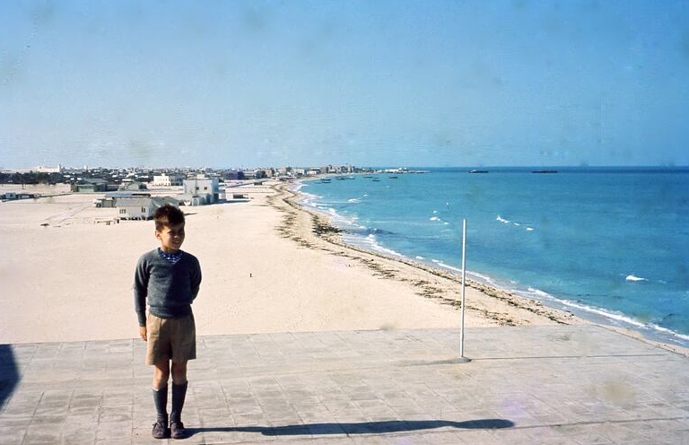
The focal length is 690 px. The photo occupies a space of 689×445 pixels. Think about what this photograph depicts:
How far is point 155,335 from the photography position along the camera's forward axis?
15.6ft

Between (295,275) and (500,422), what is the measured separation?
1479 centimetres

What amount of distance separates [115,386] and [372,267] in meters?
16.3

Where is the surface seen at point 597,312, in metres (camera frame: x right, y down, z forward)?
(6.43, 2.30, 17.68)

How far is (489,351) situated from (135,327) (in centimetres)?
771

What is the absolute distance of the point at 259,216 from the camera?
44865 millimetres

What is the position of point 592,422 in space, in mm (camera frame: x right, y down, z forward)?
(1951, 1570, 5462)

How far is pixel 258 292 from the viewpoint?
17.0 meters

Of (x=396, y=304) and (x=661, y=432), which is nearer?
(x=661, y=432)

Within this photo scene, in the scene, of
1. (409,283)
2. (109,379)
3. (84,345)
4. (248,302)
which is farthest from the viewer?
(409,283)

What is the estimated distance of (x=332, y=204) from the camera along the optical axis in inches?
2588

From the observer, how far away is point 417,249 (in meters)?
29.9

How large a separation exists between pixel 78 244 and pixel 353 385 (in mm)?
23922

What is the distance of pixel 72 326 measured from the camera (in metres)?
13.1

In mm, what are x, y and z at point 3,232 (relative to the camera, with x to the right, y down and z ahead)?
(-16147, 490, 32626)

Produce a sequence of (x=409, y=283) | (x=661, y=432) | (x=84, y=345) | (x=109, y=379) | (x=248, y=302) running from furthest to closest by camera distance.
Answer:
(x=409, y=283)
(x=248, y=302)
(x=84, y=345)
(x=109, y=379)
(x=661, y=432)

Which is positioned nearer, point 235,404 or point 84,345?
point 235,404

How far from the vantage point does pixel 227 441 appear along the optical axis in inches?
194

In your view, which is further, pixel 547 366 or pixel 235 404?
pixel 547 366

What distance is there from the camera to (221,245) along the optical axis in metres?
27.7

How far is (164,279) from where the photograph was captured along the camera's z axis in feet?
15.3

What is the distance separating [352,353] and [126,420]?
2.68 m

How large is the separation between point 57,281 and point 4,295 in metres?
2.24
